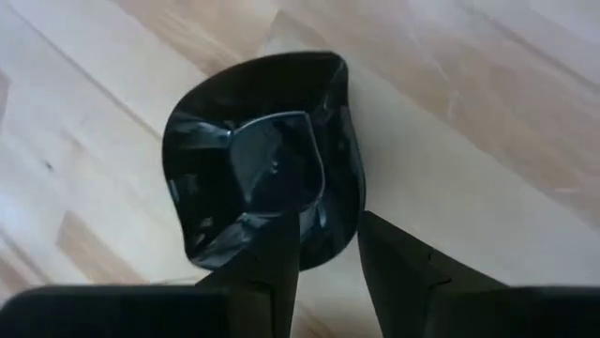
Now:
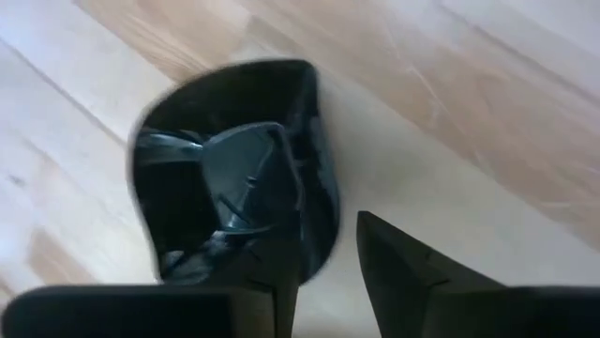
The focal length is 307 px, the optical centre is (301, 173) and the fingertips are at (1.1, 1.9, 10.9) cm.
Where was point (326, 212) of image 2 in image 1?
[355, 194]
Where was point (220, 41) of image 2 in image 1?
[250, 35]
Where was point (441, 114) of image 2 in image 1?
[457, 104]
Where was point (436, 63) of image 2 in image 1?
[454, 56]
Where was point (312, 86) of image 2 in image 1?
[343, 78]
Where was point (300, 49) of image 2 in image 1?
[326, 42]
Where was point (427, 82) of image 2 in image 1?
[445, 74]
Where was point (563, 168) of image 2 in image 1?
[572, 156]
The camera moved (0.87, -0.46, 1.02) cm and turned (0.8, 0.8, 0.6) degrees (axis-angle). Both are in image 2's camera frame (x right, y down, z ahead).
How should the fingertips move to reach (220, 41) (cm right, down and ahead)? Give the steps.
In image 1: (250, 35)
Lens distortion: small
Corrected for the turn = (250, 35) rotated by (-0.8, -0.8, -0.6) degrees = (244, 40)
Parallax in x = 244 - 220 = 24 px
Pixels from centre = 244 - 301 = -57 px
Depth = (focal length * move right - pixels from centre * move ahead) / parallax = (307 * 0.87 - (-57) * 1.02) / 24 = (267.09 - (-58.14)) / 24 = 325.23 / 24 = 13.6 cm
Right of the camera = (x - centre x) * depth / focal length = (220 - 301) * 13.6 / 307 = -3.6 cm
Down from the camera = (y - centre y) * depth / focal length = (41 - 173) * 13.6 / 307 = -5.8 cm
From the fingertips = (right, down, depth) - fingertips = (-3.6, -5.8, 13.6) - (1.1, 1.9, 10.9) = (-4.7, -7.7, 2.7) cm
Would closing now pinch that exact spot? no
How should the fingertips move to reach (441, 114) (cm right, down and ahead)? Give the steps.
In image 1: (457, 104)
Lens distortion: small
Corrected for the turn = (457, 104) rotated by (-0.8, -0.8, -0.6) degrees = (450, 107)
Parallax in x = 450 - 441 = 9 px, too small to triangulate
Estimated depth ~ 10.8 cm
Right of the camera = (x - centre x) * depth / focal length = (441 - 301) * 10.8 / 307 = 4.9 cm
Down from the camera = (y - centre y) * depth / focal length = (114 - 173) * 10.8 / 307 = -2.1 cm
From the fingertips = (right, down, depth) - fingertips = (4.9, -2.1, 10.8) - (1.1, 1.9, 10.9) = (3.8, -4.0, -0.1) cm
Would closing now pinch that exact spot? no
